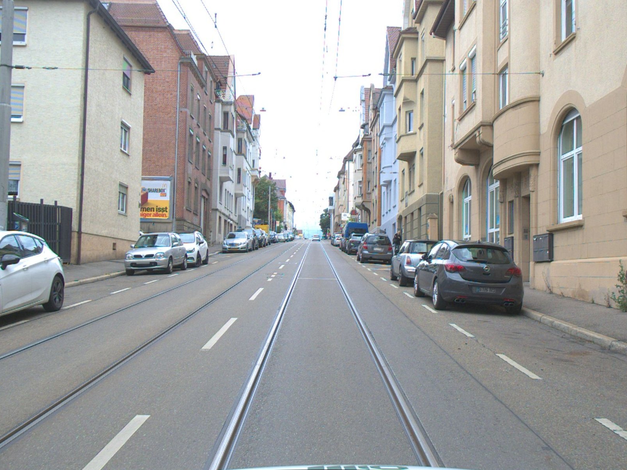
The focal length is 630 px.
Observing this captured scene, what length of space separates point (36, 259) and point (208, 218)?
43.0m

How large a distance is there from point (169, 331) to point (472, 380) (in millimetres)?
5010

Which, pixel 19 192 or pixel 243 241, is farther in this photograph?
pixel 243 241

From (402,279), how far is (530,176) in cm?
476

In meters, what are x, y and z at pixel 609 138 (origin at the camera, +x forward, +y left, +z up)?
(13.16, -6.22, 1.94)

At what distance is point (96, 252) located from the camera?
26.1 meters

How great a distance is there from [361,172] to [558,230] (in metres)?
63.9

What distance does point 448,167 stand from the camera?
95.2ft

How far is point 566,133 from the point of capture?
1630 centimetres

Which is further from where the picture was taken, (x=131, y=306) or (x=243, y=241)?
(x=243, y=241)

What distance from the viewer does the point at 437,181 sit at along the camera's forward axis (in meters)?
34.2

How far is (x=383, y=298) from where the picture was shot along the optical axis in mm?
15173

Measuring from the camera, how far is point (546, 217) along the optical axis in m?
16.7

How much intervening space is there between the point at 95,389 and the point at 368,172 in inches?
2466

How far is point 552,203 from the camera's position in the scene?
16.3 meters

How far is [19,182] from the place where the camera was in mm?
23917

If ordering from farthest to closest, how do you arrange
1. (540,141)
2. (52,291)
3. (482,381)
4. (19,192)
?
1. (19,192)
2. (540,141)
3. (52,291)
4. (482,381)

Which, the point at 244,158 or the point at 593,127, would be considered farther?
the point at 244,158

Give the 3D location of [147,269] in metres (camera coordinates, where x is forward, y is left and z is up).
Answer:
(21.84, 5.68, -1.12)

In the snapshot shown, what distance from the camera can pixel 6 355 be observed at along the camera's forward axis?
782cm

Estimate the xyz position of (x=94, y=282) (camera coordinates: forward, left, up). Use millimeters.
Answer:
(19067, 6561, -1358)

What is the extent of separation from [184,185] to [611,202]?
112 ft

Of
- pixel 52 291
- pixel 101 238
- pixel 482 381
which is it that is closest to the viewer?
pixel 482 381
